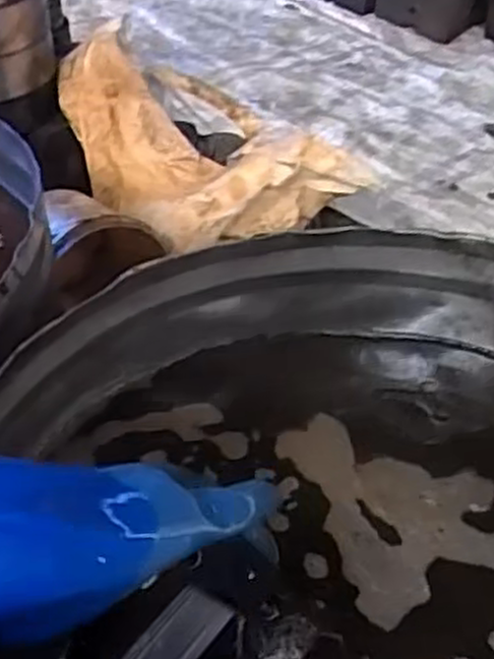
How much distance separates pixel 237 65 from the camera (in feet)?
4.61

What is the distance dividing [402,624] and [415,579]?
0.105 ft

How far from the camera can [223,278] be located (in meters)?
0.59

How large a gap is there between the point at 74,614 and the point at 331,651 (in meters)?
0.21

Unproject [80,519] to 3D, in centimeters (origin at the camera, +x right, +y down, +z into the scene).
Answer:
(-6.6, 7.5, 31.3)

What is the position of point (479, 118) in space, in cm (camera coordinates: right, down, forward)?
(37.4, -34.0, 133.7)

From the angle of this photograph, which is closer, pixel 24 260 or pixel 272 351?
pixel 24 260

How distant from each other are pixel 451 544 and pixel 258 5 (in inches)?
49.30

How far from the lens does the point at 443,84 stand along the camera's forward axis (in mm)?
1385

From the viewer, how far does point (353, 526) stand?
534mm

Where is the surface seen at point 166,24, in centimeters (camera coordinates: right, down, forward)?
(-15.2, -56.5, 151.4)

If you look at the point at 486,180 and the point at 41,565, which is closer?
the point at 41,565

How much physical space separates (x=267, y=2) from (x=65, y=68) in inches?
23.35

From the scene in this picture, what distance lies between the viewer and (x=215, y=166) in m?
1.02

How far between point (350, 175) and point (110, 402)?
1.589 feet

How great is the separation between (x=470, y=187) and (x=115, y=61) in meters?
0.56

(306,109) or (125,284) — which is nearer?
(125,284)

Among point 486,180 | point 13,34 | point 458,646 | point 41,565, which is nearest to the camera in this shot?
point 41,565

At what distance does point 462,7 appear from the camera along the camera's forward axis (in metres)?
1.47

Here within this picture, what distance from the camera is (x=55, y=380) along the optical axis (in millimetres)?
544

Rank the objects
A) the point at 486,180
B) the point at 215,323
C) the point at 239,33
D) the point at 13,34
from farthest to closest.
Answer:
the point at 239,33 → the point at 486,180 → the point at 13,34 → the point at 215,323

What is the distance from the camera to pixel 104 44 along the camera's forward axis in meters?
0.97

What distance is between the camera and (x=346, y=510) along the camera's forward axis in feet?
1.78
